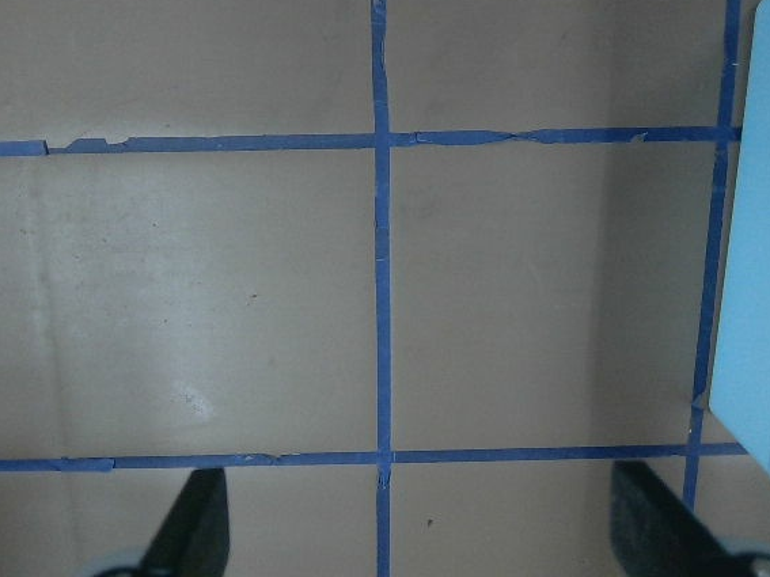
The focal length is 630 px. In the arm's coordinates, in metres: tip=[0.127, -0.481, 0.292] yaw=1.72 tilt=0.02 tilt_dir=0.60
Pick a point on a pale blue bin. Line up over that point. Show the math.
Pale blue bin: pixel (755, 394)
Spot straight below the gripper: (382, 278)
Error right in the image: about 0.244 m
Error up in the image: about -0.075 m
Image right, in the arm's axes = (cos(yaw), sin(yaw)) = (cos(1.72), sin(1.72)) = (-0.149, 0.989)
Image up, in the arm's axes = (-sin(yaw), cos(yaw)) = (-0.989, -0.149)
Move = error right * image right + error up * image up = 0.244 * (-0.149, 0.989) + (-0.075) * (-0.989, -0.149) = (0.038, 0.252) m
Target = tip + move = (0.127, -0.481) + (0.038, 0.252) = (0.165, -0.229) m
Distance to move = sqrt(0.038^2 + 0.252^2) = 0.255 m
Lined up already (within 0.02 m)? 0.255 >= 0.02, so no
